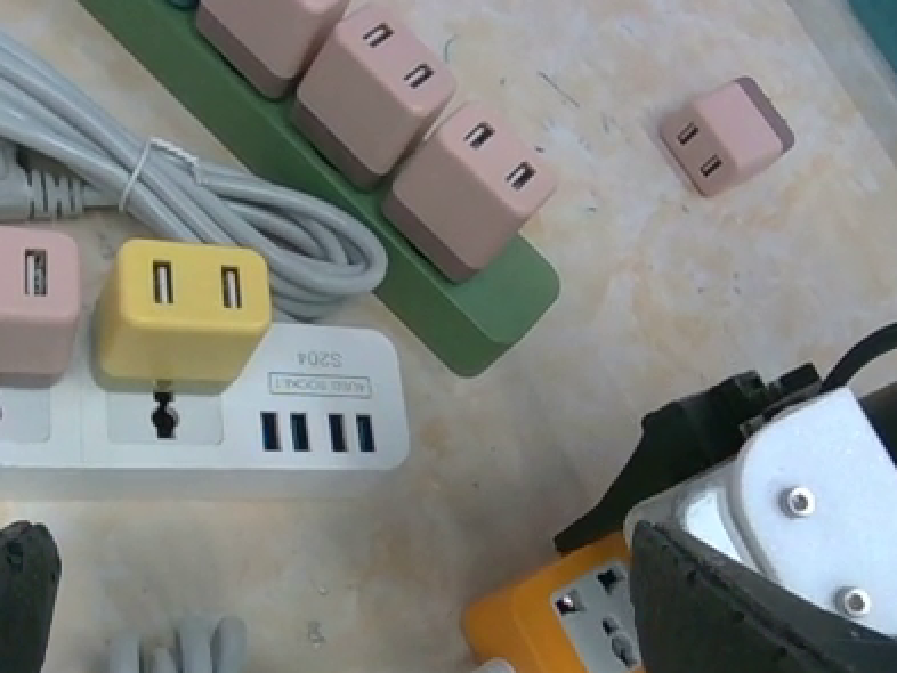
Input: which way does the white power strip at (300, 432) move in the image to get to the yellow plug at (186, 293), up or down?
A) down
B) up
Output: B)
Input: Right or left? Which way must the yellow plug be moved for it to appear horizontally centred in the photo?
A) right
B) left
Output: A)
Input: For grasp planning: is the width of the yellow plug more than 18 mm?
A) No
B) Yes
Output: B)
